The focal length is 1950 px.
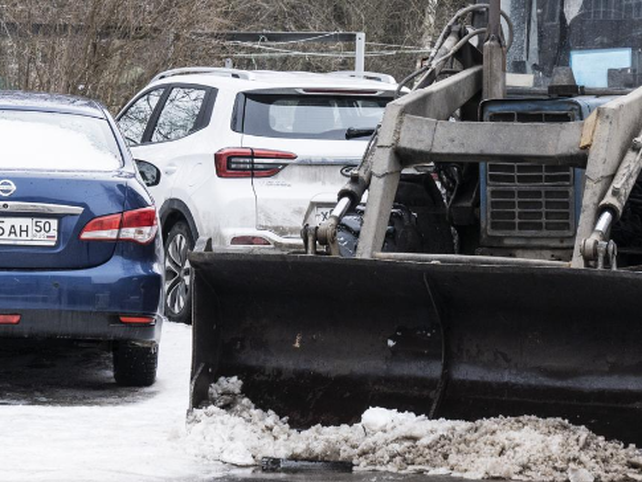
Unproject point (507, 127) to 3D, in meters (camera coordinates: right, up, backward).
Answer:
(0.84, 0.51, -8.77)

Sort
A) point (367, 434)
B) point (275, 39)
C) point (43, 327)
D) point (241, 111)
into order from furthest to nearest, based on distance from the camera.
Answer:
point (275, 39) → point (241, 111) → point (43, 327) → point (367, 434)

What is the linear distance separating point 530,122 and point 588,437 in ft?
6.29

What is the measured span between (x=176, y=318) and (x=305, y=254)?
5.22 meters

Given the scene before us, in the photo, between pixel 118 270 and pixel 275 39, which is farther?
pixel 275 39

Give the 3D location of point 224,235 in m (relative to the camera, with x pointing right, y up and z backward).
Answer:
(-0.61, 0.04, -12.47)

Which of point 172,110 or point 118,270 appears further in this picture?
point 172,110

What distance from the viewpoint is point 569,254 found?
8965 mm

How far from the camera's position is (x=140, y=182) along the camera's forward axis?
1038 centimetres

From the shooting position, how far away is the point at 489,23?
9760 millimetres

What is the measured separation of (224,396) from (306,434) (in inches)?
19.3

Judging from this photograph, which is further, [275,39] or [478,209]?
[275,39]

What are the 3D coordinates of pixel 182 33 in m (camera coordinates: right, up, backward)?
(-1.44, 2.15, -20.32)

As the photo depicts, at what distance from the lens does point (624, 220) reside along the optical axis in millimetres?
9340

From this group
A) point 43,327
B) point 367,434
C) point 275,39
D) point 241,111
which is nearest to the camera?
point 367,434

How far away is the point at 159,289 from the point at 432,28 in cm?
1904

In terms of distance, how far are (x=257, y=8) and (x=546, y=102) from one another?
18.7 meters

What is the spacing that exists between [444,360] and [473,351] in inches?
5.3

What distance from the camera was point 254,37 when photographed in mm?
22011

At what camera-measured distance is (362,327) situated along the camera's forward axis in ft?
27.6

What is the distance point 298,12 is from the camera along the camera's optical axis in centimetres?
2906

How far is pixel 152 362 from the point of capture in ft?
33.6

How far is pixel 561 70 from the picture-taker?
963 cm
